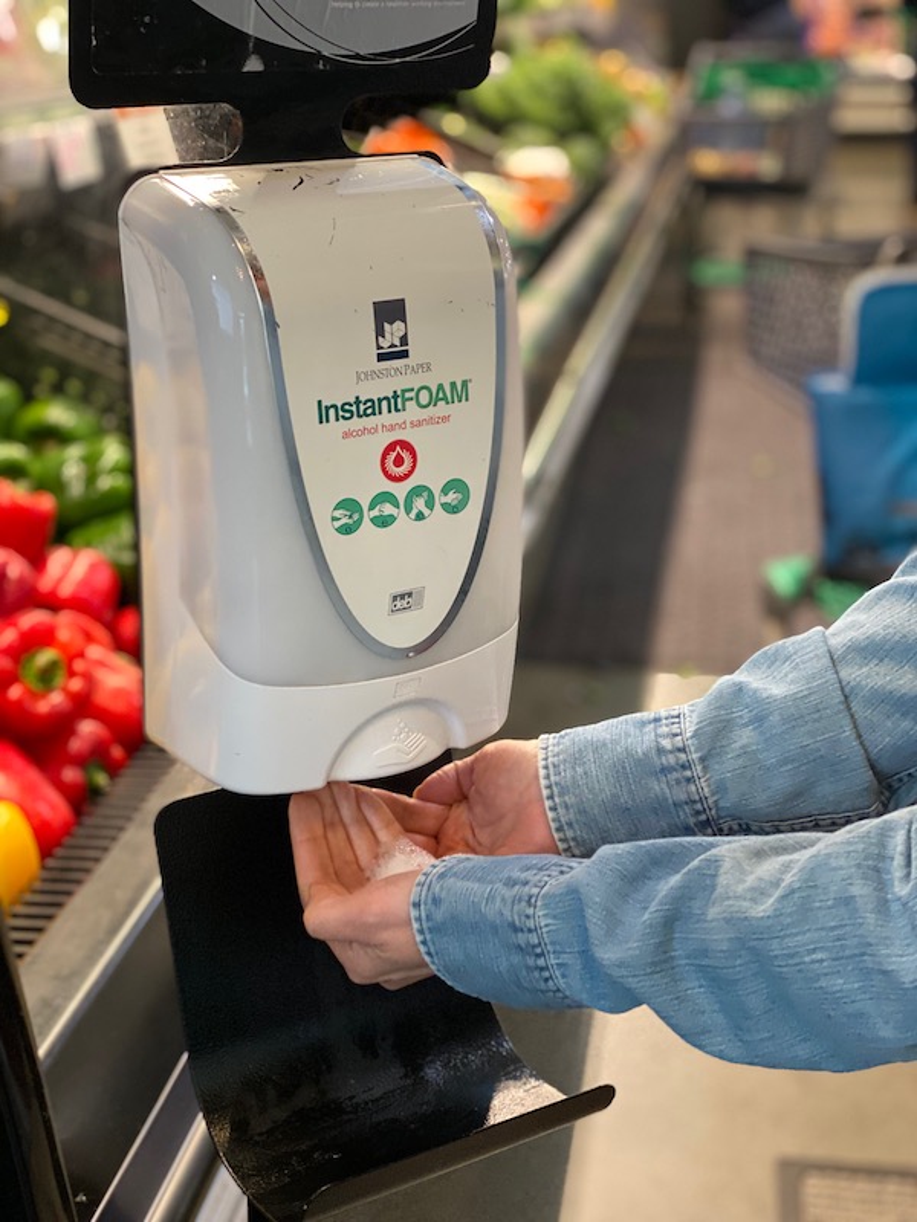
Looking through the camera, the green bell pepper near (x=87, y=478) is about 65 inches away.
The light blue denim cuff near (x=489, y=927) has a depth from the camera of 35 inches.
A straight line from the light blue denim cuff near (x=489, y=927) to the wall-mounted dispenser near (x=323, y=468) would be 7 inches long.
The depth of the wall-mounted dispenser near (x=323, y=468) is 32 inches.
The green bell pepper near (x=87, y=478) and the gray trim on dispenser near (x=292, y=443) are 34 inches apart.
The camera is separated from the gray trim on dispenser near (x=292, y=443) by 32 inches.
